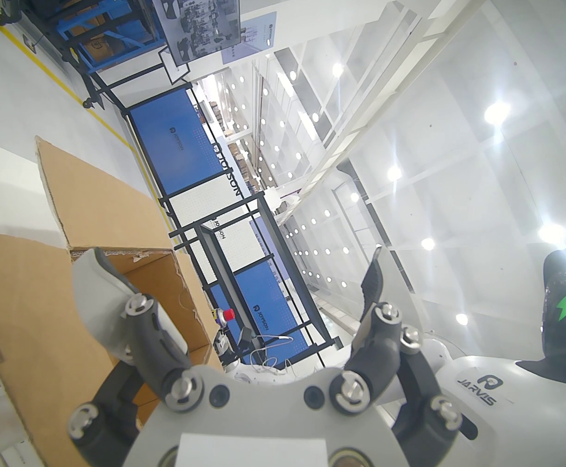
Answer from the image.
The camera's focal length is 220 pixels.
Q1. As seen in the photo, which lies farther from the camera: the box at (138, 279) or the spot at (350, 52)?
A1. I think the spot at (350, 52).

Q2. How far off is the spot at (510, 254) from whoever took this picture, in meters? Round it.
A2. I'd say 3.8 m.

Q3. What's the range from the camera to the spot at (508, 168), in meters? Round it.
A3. Maybe 3.4 m.

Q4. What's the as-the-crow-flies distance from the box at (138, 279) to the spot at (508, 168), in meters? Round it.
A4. Around 4.9 m.

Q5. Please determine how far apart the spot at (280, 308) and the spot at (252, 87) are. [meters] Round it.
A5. ~4.9 m

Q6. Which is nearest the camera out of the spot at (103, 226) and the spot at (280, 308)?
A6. That's the spot at (103, 226).

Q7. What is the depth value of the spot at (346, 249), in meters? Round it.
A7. Close to 6.7 m.

